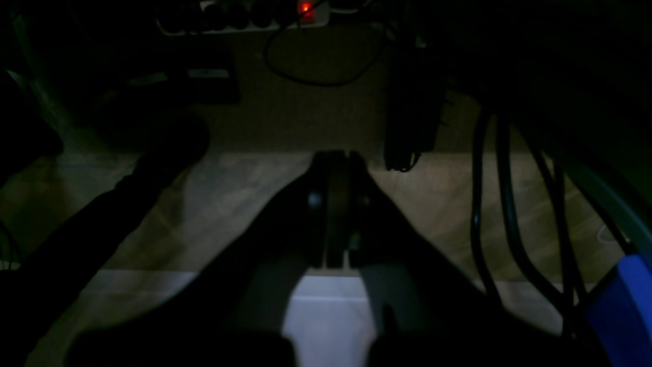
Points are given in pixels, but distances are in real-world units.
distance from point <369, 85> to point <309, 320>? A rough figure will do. 892 millimetres
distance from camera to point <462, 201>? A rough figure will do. 858 millimetres
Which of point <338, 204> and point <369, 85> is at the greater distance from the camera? point <369, 85>
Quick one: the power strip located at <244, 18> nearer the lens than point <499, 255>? yes
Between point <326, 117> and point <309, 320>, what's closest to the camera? point <326, 117>
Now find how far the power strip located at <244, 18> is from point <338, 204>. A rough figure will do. 505 millimetres
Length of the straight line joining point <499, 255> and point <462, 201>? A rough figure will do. 330 millimetres
